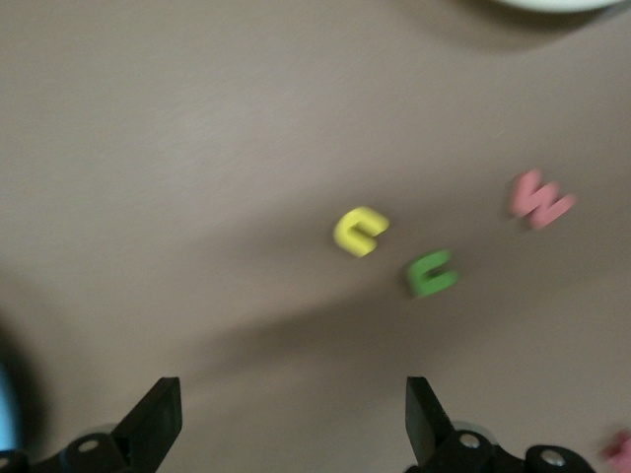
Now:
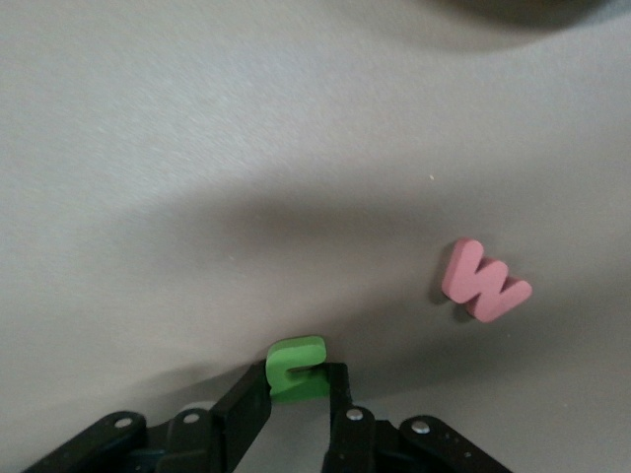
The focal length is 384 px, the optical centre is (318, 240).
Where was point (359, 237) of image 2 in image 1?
[452, 180]
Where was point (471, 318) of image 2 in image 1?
[530, 228]
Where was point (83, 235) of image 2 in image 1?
[282, 191]
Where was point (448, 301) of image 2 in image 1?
[513, 217]
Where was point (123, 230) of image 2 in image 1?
[306, 186]
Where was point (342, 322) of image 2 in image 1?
[444, 237]
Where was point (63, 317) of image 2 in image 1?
[270, 246]
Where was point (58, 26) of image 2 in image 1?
[267, 65]
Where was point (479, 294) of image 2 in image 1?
[535, 209]
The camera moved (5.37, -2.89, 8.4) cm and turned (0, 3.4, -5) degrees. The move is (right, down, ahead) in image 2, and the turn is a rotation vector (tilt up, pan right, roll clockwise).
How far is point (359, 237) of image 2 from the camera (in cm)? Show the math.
Match in image 1: (452, 180)
Lens distortion: small
With the camera's turn undone = (452, 180) rotated by (0, -3.4, 5) degrees = (432, 192)
Disparity in x = 432 - 359 = 73 px
Pixels from centre = 432 - 318 = 114 px
Depth = (focal length * move right - pixels from centre * move ahead) / disparity = (384 * 5.37 - 114 * 8.4) / 73 = (2062.08 - 957.6) / 73 = 1104.48 / 73 = 15.1 cm
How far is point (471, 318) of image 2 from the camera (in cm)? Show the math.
Match in image 1: (530, 228)
Lens distortion: small
With the camera's turn undone = (530, 228) rotated by (0, -3.4, 5) degrees = (501, 245)
Disparity in y = 245 - 318 = -73 px
Pixels from centre = 245 - 240 = 5 px
Depth = (focal length * move down - pixels from centre * move ahead) / disparity = (384 * (-2.89) - 5 * 8.4) / (-73) = (-1109.76 - 42) / (-73) = -1151.76 / (-73) = 15.8 cm
